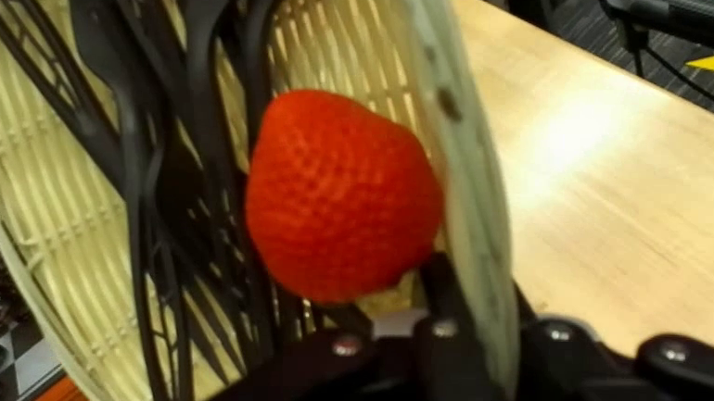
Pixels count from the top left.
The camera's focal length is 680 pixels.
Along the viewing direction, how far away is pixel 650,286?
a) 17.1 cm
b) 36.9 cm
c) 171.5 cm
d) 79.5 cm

b

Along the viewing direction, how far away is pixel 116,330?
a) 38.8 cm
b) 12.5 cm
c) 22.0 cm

c

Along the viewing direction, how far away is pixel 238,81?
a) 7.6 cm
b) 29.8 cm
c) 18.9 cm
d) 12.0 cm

c

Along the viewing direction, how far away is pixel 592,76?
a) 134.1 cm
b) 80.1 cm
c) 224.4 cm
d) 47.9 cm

d

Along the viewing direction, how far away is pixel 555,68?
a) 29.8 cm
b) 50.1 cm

b

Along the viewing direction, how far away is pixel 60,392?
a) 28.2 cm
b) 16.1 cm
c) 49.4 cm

c

